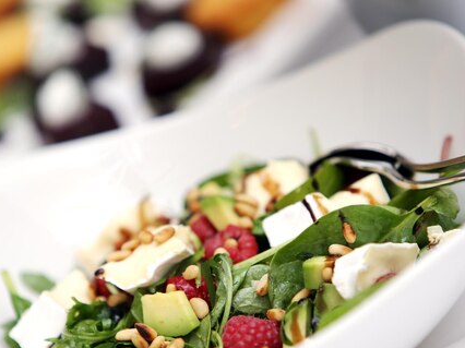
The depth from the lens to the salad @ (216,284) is 19.2 in.
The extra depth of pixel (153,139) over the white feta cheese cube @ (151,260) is 3.4 in.
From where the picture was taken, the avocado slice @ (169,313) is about 18.7 in away.
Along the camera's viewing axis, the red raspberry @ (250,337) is 17.6 in out.
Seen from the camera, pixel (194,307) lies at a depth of 18.9 in.
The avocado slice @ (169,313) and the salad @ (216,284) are 1.0 in apart.
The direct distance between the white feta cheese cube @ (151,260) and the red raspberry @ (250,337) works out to 3.0 in.
